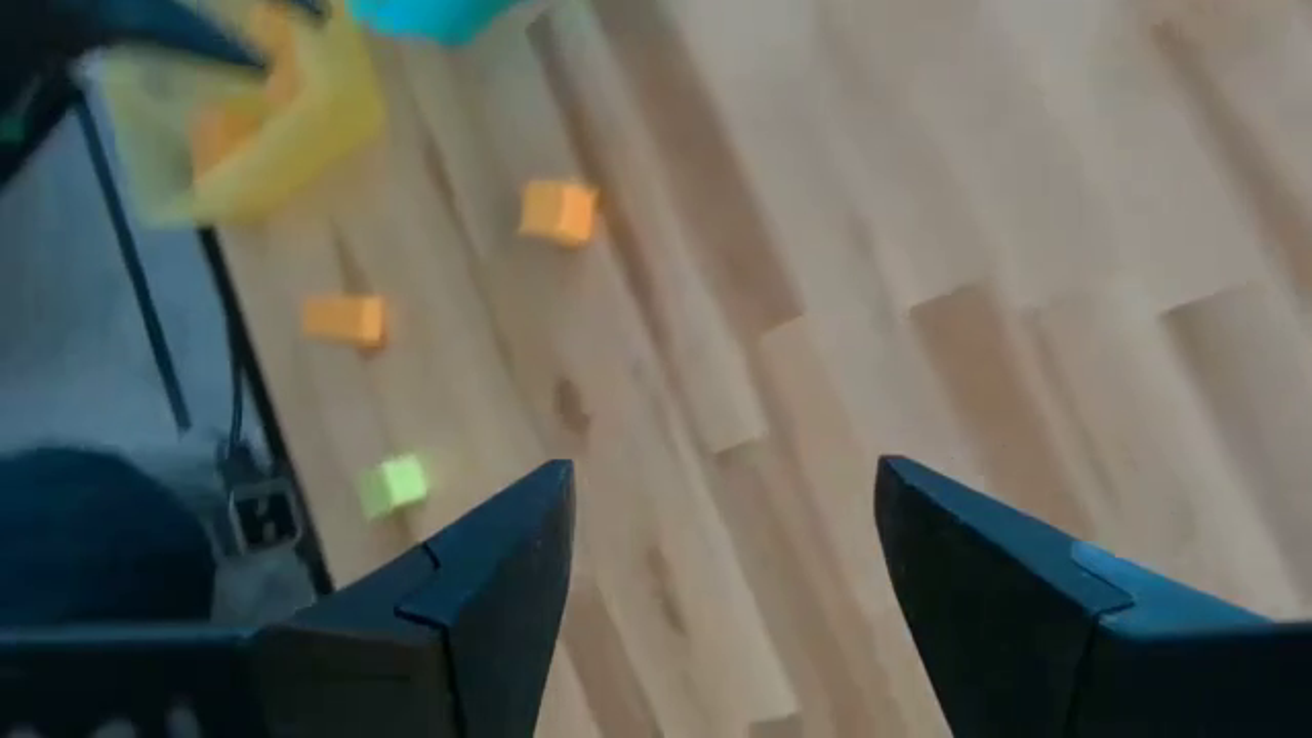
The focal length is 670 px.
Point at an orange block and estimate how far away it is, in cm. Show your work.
Pixel: (558, 201)
Edge pixels: (523, 206), (596, 218)
Span in the image = √((596 − 523)² + (218 − 206)²) = 74 px
Actual span ≈ 4.1 cm
Distance = focal length × actual span ÷ span in the image = 670 × 4.1 ÷ 74 = 37.1 cm
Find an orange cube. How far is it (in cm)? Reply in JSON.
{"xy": [226, 126], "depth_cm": 48.1}
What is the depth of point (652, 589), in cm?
38.9
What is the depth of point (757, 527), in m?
0.360
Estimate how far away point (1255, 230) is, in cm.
26.6
